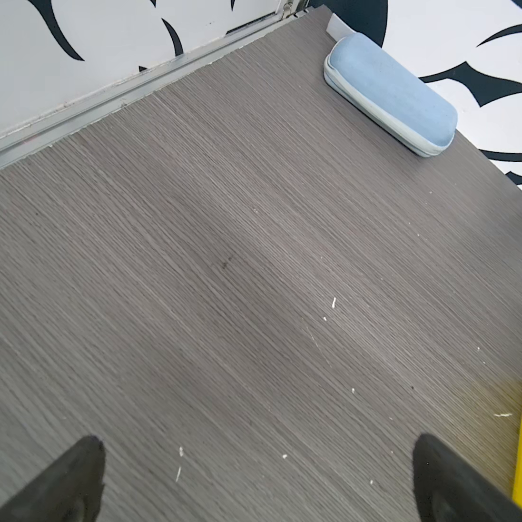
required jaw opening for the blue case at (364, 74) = 7.5 centimeters
